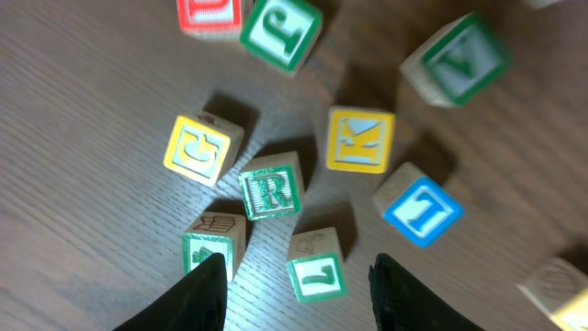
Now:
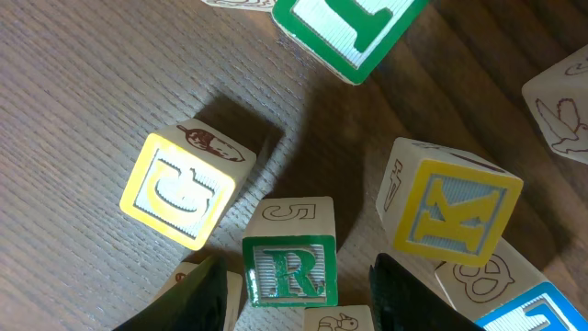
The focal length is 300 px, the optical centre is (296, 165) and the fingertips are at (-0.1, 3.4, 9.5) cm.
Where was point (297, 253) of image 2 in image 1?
[272, 179]
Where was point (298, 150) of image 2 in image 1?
[270, 123]
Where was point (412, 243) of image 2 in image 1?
[338, 162]
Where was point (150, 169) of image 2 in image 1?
[180, 138]
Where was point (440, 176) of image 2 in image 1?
[345, 118]
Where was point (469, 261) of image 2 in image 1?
[374, 169]
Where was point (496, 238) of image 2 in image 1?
[385, 152]
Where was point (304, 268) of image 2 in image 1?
[277, 188]
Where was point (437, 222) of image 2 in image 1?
[350, 146]
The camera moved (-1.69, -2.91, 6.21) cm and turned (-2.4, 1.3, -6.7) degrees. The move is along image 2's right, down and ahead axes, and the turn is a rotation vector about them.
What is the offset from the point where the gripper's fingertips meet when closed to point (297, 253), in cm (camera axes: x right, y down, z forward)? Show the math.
Match in image 1: (272, 179)
Lens distortion: small
With the camera's turn undone = (272, 179) rotated by (2.4, -1.3, 6.7) degrees = (264, 163)
Parallax in y = 163 - 253 = -90 px
Pixels from centre = 163 - 165 = -2 px
Depth = (focal length * move down - pixels from centre * move ahead) / parallax = (300 * (-2.91) - (-2) * 6.21) / (-90) = (-873 - (-12.42)) / (-90) = -860.58 / (-90) = 9.6 cm
Right of the camera = (x - centre x) * depth / focal length = (297 - 296) * 9.6 / 300 = 0.0 cm
Down from the camera = (y - centre y) * depth / focal length = (253 - 165) * 9.6 / 300 = 2.8 cm
Offset = (right, down, depth) - fingertips = (0.0, 2.8, 9.6) - (-0.1, 3.4, 9.5) = (0.1, -0.6, 0.1) cm
Would closing now pinch that exact spot? yes
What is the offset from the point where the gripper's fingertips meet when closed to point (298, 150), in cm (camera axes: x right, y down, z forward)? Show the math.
Match in image 1: (270, 123)
Lens distortion: small
With the camera's turn undone = (270, 123) rotated by (2.4, -1.3, 6.7) degrees = (269, 107)
Parallax in y = 107 - 150 = -43 px
Pixels from centre = 107 - 165 = -58 px
Depth = (focal length * move down - pixels from centre * move ahead) / parallax = (300 * (-2.91) - (-58) * 6.21) / (-43) = (-873 - (-360.18)) / (-43) = -512.82 / (-43) = 11.9 cm
Right of the camera = (x - centre x) * depth / focal length = (298 - 296) * 11.9 / 300 = 0.1 cm
Down from the camera = (y - centre y) * depth / focal length = (150 - 165) * 11.9 / 300 = -0.6 cm
Offset = (right, down, depth) - fingertips = (0.1, -0.6, 11.9) - (-0.1, 3.4, 9.5) = (0.2, -4.0, 2.4) cm
Would closing now pinch that exact spot? no
